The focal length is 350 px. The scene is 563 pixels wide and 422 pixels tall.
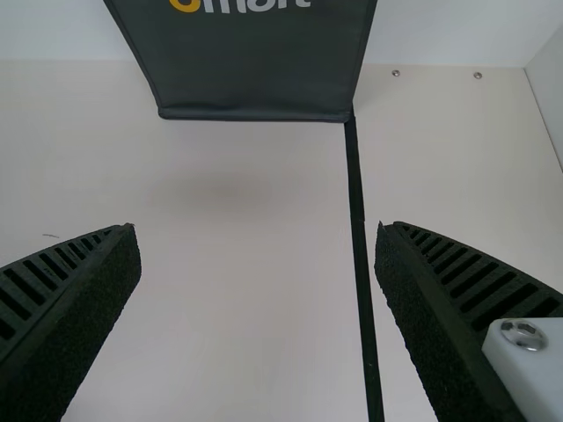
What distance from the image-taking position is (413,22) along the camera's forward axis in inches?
20.46

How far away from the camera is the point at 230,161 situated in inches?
19.95

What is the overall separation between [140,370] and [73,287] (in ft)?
1.206

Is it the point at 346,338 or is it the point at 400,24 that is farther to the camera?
the point at 400,24

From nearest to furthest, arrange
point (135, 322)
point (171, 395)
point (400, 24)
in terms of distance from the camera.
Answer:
point (171, 395) → point (135, 322) → point (400, 24)

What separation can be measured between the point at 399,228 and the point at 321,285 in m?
0.338

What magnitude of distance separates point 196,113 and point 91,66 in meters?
0.223

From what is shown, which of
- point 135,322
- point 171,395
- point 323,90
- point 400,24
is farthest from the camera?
point 400,24

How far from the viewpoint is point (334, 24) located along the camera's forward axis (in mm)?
399

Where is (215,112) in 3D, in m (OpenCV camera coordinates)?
(-0.101, -0.151, 0.527)

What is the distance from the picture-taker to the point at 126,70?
0.577 meters

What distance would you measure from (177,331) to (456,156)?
1.510ft

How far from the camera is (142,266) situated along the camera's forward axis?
0.439 meters

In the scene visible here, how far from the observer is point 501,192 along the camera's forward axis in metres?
0.491

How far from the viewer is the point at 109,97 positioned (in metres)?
0.553

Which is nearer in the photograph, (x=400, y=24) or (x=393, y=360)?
(x=393, y=360)

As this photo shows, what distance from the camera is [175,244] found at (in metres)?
0.453

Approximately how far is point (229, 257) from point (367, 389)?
22.5cm

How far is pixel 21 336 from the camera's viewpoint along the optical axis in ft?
0.220

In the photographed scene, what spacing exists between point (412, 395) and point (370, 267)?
0.492 ft

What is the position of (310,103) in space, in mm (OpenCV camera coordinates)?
(41, -160, 513)

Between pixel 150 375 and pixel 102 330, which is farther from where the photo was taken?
pixel 150 375

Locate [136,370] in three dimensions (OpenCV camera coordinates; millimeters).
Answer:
(-166, 182, 390)
